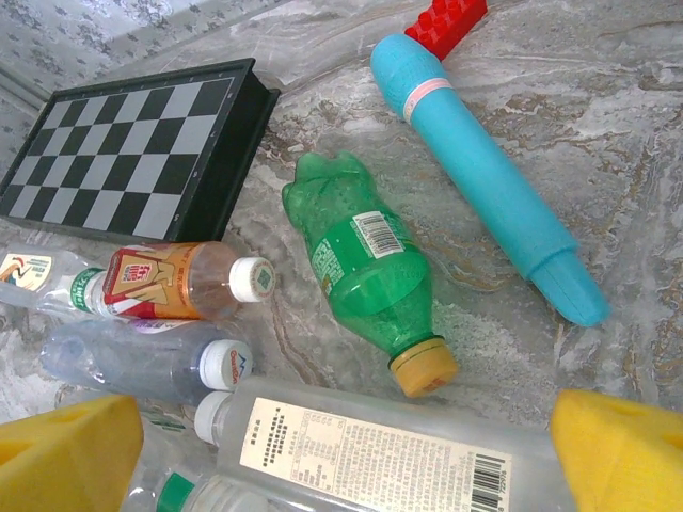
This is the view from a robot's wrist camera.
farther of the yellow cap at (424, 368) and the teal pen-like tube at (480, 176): The teal pen-like tube
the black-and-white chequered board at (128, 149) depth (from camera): 40 cm
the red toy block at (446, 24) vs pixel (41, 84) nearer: The red toy block at (446, 24)
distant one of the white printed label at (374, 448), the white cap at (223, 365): The white cap
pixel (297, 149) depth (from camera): 36 cm
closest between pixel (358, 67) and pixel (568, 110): Pixel (568, 110)
